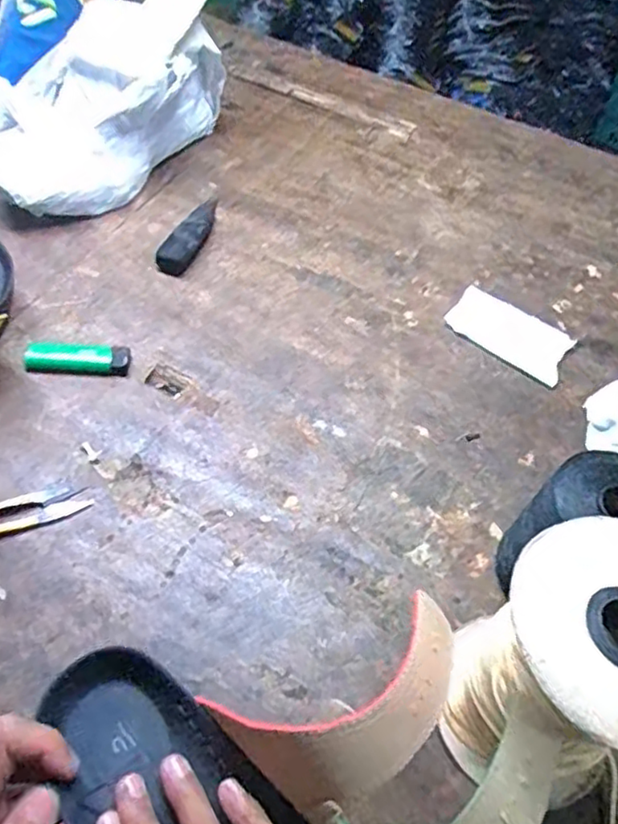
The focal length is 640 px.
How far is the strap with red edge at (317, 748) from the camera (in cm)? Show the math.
Endpoints: (227, 735), (451, 626)
True size ~ 12.5 cm
Apparent size = sqrt((451 - 227)**2 + (735 - 626)**2) = 249 px
Distance = focal length * true size / apparent size = 640 * 12.5 / 249 = 32.1 cm
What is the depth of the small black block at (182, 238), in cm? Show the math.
Endpoints: (217, 201), (157, 270)
True size ~ 8.8 cm
Apparent size = sqrt((217 - 157)**2 + (270 - 201)**2) = 91 px
Distance = focal length * true size / apparent size = 640 * 8.8 / 91 = 61.9 cm
